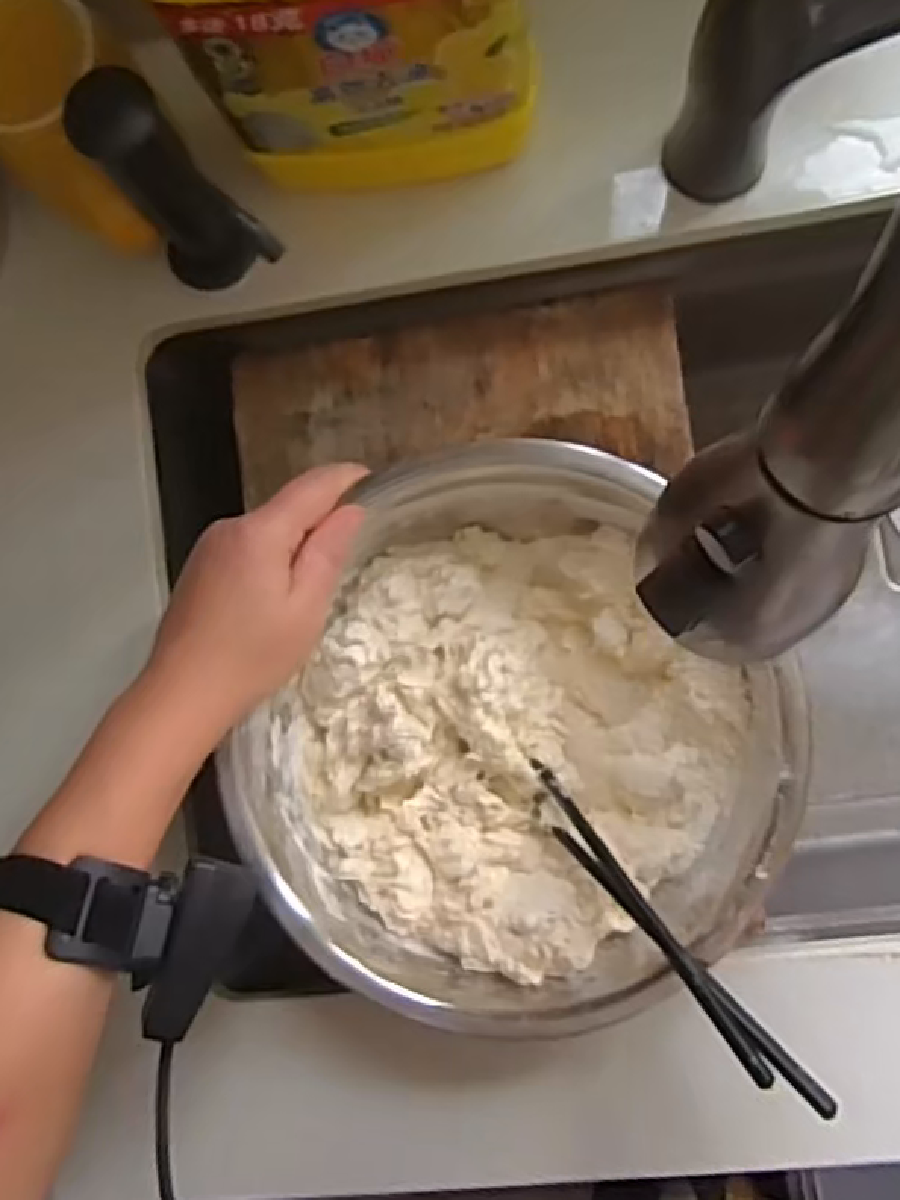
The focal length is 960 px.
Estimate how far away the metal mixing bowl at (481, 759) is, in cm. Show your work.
Endpoints: (528, 439), (528, 1036)
Real span ≈ 27.3 cm
Span in the image = 1036 - 439 = 597 px
Depth = focal length · real span / span in the image = 960 · 27.3 / 597 = 43.9 cm
